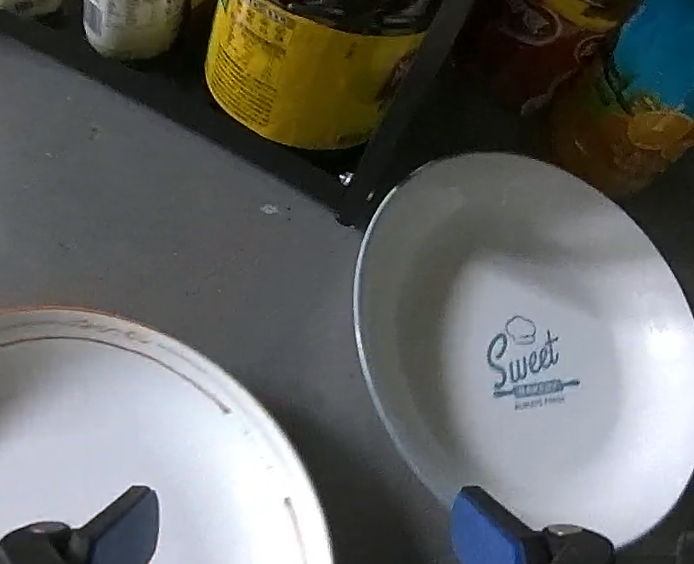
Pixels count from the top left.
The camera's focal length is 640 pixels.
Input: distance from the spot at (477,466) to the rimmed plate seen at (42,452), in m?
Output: 0.185 m or so.
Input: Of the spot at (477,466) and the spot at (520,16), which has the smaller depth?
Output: The spot at (477,466) is nearer.
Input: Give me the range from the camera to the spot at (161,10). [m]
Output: About 0.291 m from the camera.
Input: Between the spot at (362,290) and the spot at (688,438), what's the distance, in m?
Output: My estimate is 0.184 m.
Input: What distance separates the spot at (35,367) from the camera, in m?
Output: 0.217 m.
